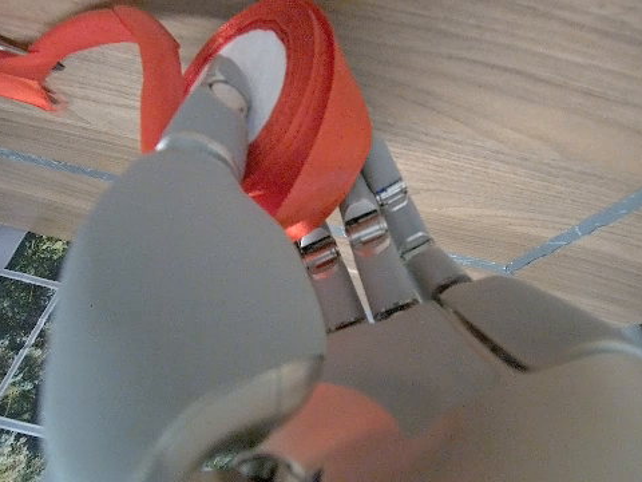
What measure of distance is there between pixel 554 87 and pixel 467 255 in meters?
0.19

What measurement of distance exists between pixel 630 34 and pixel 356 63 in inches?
4.98

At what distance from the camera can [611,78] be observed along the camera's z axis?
165 mm

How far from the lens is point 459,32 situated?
157 millimetres

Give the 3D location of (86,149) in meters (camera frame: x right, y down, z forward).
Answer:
(-0.238, -0.085, 0.293)

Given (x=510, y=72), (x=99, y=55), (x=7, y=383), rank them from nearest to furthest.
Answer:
(x=510, y=72)
(x=99, y=55)
(x=7, y=383)

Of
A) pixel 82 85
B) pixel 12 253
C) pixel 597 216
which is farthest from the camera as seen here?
pixel 12 253

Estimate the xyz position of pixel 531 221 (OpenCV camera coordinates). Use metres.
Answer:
(0.184, -0.015, 0.272)

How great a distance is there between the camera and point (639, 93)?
16.9 centimetres

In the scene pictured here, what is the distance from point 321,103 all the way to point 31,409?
2.031ft

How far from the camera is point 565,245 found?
0.29m

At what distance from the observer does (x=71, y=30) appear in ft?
0.60

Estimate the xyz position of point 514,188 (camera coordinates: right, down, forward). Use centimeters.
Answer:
(15.0, -3.7, 24.1)

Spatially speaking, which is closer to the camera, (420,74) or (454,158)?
(420,74)

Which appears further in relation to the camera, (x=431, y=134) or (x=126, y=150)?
(x=126, y=150)

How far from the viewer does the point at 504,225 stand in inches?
11.07

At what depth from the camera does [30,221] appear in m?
0.50

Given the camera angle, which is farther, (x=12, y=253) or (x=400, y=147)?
(x=12, y=253)

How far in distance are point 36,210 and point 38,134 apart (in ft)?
0.80

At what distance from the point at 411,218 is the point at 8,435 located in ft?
2.09

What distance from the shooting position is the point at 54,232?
1.710ft

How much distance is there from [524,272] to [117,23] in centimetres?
41.6

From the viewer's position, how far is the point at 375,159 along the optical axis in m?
0.13
